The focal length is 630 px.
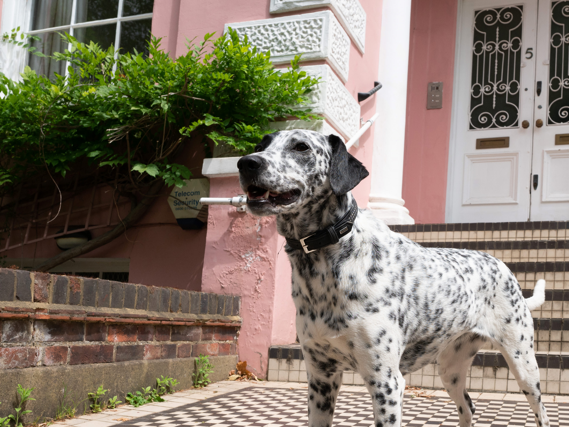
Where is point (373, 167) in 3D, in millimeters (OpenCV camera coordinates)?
(862, -437, 6042)

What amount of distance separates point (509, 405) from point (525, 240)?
2.21 metres

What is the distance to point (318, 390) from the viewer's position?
6.23 feet

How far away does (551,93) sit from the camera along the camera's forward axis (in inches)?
288

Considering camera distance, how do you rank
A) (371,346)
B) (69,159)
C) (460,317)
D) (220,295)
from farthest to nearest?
(69,159) > (220,295) > (460,317) > (371,346)

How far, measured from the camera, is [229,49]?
14.5 ft

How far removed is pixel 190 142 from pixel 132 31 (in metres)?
1.61

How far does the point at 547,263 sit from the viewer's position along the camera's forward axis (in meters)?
5.15

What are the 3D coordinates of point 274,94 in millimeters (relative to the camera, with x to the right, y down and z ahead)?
(-61, -844, 4542)

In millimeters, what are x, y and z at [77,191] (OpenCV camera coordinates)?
(-1811, -192, 5709)

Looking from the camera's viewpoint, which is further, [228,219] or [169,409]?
[228,219]

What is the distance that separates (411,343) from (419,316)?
3.6 inches

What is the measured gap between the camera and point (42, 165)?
5.58 m

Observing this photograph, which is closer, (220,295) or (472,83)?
(220,295)

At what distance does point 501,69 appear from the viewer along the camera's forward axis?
7.61 m

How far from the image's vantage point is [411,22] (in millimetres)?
7960

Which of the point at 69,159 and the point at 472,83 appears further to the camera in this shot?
the point at 472,83

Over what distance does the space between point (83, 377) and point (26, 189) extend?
3.15 m

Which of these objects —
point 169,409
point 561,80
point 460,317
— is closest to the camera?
point 460,317

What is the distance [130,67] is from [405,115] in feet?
11.2

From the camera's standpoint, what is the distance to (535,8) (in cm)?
753

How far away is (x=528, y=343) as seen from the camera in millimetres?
2384

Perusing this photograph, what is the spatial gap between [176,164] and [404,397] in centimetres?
246
